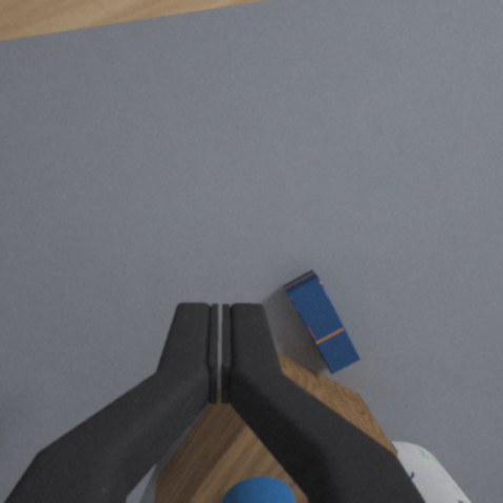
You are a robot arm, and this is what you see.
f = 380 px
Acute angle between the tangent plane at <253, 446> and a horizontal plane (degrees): 0
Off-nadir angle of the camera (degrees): 19
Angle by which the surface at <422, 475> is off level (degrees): 88
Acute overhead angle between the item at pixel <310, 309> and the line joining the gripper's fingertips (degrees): 60
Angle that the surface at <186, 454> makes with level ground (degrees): 90
